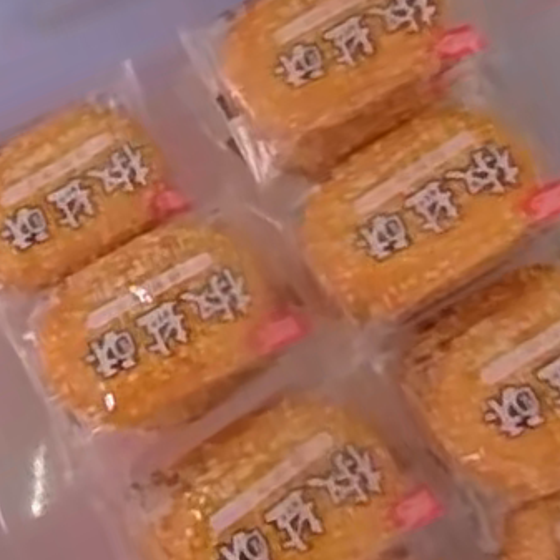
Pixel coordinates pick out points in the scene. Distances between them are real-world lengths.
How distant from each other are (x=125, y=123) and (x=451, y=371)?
0.454 feet

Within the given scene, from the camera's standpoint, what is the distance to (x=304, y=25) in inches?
13.49

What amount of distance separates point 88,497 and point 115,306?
82 millimetres

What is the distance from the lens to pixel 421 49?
335 mm

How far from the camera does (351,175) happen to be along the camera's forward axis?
1.102 ft

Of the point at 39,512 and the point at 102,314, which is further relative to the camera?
the point at 39,512

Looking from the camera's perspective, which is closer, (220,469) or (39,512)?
(220,469)

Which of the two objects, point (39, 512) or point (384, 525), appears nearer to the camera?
point (384, 525)

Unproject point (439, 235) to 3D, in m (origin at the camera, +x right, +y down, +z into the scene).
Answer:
(0.049, -0.014, 0.324)

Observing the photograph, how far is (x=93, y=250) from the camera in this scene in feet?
1.151

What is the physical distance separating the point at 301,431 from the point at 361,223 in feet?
0.222

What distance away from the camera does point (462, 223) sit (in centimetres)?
32.5

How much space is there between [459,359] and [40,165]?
15.5 centimetres

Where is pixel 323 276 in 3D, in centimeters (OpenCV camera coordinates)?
(1.4, -0.1, 33.2)

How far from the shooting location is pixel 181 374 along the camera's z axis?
12.69 inches

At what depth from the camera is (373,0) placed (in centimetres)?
34.0

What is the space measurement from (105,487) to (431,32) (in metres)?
0.192

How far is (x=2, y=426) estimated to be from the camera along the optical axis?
366 mm

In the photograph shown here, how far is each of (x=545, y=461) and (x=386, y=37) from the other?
0.464 feet

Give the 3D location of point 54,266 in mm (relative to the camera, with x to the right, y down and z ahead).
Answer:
(-77, -5, 349)

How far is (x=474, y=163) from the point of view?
1.078ft
